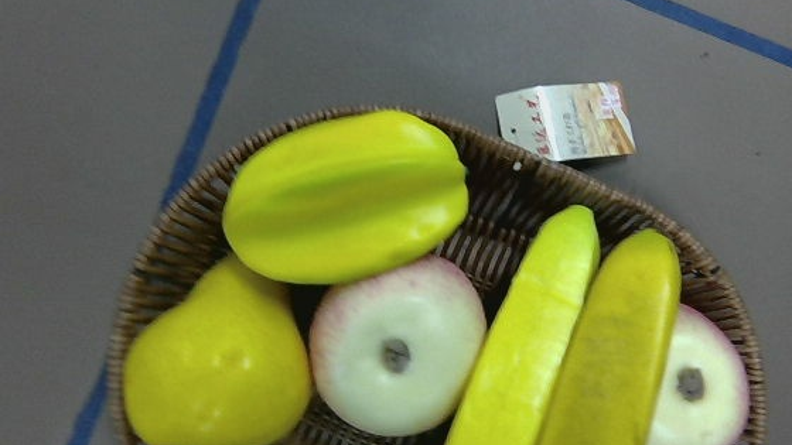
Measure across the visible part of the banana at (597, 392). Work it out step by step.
True size ≈ 3.7 cm
Opposite edges: (556, 383), (654, 406)
Size in pixels = √((654 - 556)² + (406 - 383)²) = 101 px
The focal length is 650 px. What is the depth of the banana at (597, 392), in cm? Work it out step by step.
Depth = focal length × true size / size in pixels = 650 × 3.7 / 101 = 23.8 cm
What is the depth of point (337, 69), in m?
0.340
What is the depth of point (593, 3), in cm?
36.2
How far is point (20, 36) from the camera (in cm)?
31.9
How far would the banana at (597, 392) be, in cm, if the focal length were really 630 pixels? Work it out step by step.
Depth = focal length × true size / size in pixels = 630 × 3.7 / 101 = 23.1 cm
